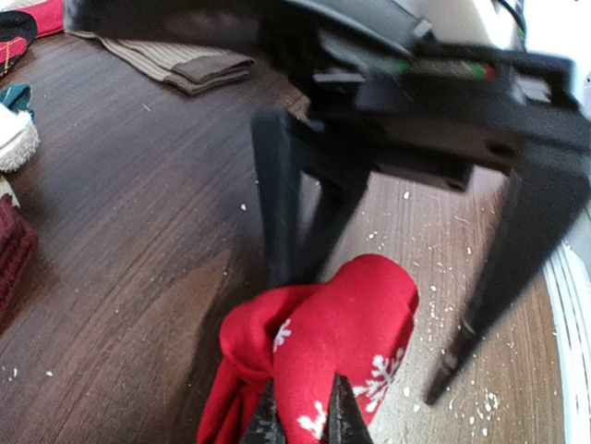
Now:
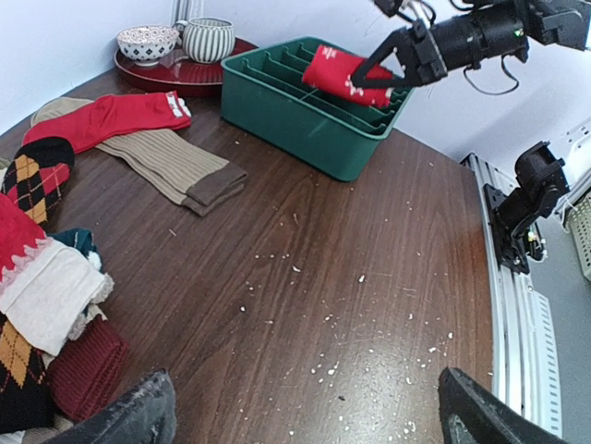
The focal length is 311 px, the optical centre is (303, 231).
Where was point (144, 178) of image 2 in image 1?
[119, 57]
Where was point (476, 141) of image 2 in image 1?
hidden
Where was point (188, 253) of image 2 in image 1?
[165, 131]
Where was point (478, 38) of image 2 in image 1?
out of view
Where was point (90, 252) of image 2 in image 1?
[22, 112]
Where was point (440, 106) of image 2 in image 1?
hidden
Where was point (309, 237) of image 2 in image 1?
hidden
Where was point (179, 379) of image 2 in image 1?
[121, 315]
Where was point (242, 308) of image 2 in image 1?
[242, 206]
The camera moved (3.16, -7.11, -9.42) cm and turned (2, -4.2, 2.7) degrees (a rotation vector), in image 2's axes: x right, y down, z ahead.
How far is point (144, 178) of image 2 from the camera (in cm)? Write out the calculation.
Match in image 1: (119, 57)
Lens distortion: too large to triangulate
Estimated depth ≈ 30.9 cm
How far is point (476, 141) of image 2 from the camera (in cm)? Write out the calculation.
Match in image 1: hidden, so can't triangulate
Estimated depth ≈ 59.6 cm
